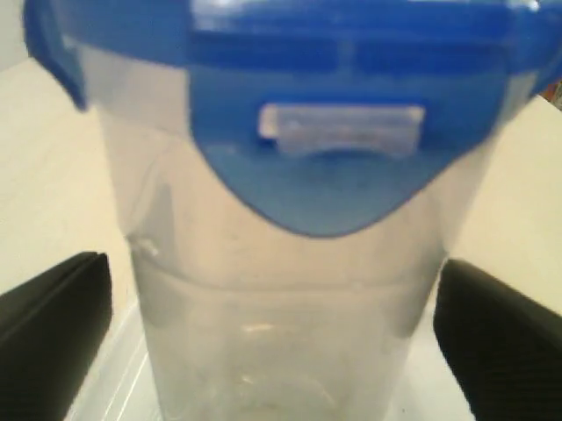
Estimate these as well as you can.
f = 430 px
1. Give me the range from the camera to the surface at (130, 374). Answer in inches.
around 7.6 in
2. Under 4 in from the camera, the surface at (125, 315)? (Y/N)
N
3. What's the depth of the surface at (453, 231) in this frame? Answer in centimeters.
around 29.2 cm
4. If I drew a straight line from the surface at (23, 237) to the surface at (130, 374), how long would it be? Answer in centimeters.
around 13.3 cm
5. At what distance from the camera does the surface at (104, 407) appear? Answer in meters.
around 0.179 m
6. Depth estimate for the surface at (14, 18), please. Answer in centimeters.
around 59.9 cm
